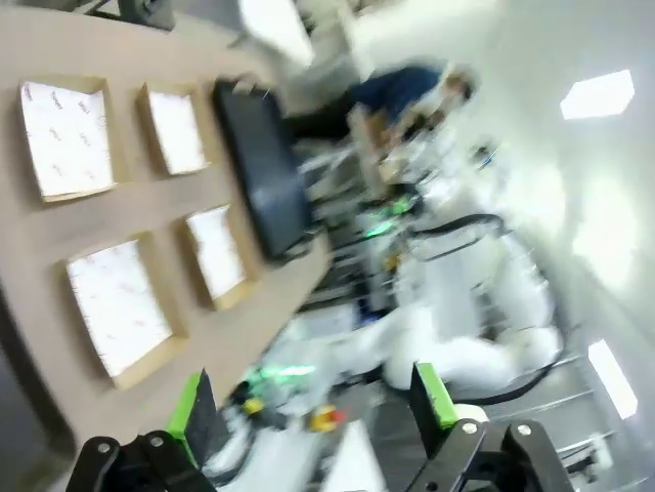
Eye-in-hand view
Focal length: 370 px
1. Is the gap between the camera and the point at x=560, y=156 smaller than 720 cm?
yep
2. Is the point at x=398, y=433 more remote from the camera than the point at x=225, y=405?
yep
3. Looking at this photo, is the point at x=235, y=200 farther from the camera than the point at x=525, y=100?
nope
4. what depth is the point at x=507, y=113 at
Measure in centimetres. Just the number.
409
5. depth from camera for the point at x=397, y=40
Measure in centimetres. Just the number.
381
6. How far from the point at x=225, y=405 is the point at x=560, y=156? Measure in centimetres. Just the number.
388
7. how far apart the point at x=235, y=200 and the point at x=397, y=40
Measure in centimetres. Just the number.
409
